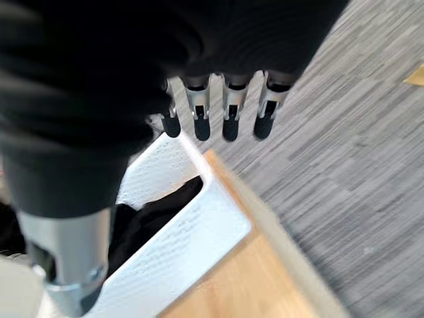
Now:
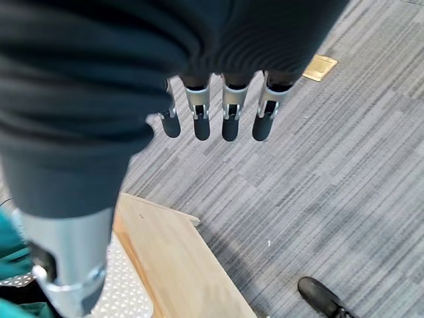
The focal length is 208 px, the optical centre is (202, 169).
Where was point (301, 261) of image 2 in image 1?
[411, 276]
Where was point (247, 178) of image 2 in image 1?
[339, 182]
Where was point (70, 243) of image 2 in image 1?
on the gripper
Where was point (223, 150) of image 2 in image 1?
[310, 156]
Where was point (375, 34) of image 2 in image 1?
out of view
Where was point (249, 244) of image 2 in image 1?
[339, 249]
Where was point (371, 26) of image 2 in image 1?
out of view
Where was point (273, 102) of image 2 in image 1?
on the gripper
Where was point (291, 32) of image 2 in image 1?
on the gripper
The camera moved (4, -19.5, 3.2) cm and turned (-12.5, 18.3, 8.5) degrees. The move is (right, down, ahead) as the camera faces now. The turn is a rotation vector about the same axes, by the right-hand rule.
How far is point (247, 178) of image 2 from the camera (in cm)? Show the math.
Match in image 1: (339, 182)
Lens distortion: small
Corrected for the turn = (339, 182) rotated by (12.5, -18.3, -8.5) degrees = (257, 124)
Shift in y = 124 − 178 = -54 px
Pixels from centre = 124 − 169 = -45 px
Depth = (focal length × move down − pixels from centre × move ahead) / shift = (208 × (-19.5) − (-45) × 3.2) / (-54) = (-4056 − (-144)) / (-54) = -3912 / (-54) = 72.4 cm
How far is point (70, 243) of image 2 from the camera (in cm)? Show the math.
Match in image 1: it moves with the camera, so can't triangulate
Depth by eye ≈ 6.4 cm
